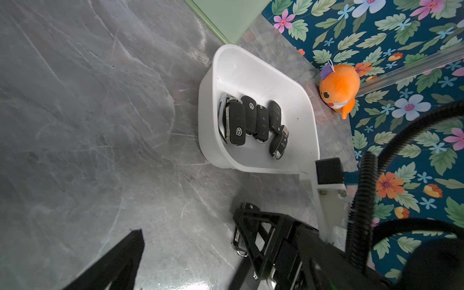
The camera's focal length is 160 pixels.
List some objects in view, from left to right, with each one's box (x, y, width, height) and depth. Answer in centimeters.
light green box: [185, 0, 85, 44], 27.7 cm
white plastic bin: [198, 44, 121, 130], 26.0 cm
orange plush toy: [319, 60, 41, 59], 45.8 cm

